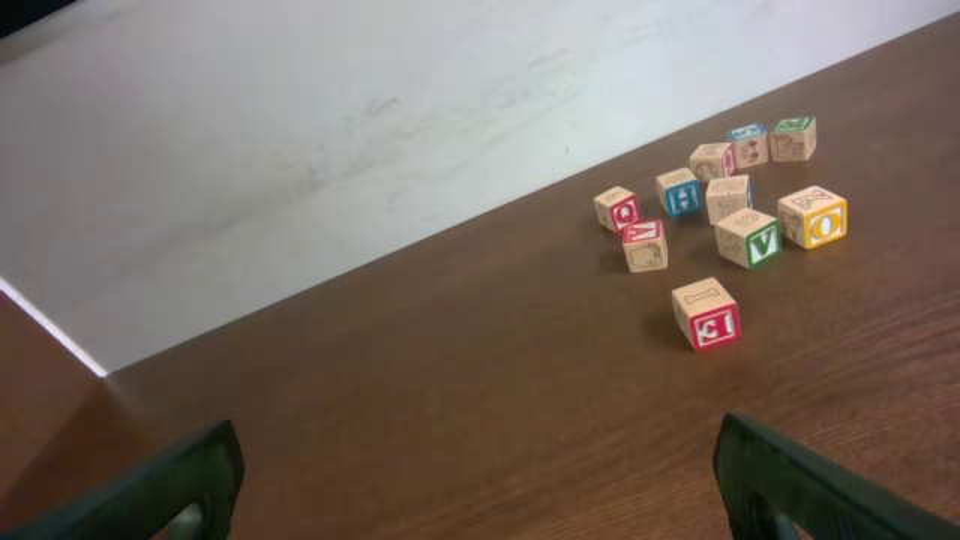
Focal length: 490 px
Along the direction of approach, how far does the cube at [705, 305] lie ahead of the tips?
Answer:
7.6 inches
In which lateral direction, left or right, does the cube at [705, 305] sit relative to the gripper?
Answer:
Right
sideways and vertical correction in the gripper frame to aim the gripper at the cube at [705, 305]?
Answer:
Right: 5.5 inches / down: 3.2 inches
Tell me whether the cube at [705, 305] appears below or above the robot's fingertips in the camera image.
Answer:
Above
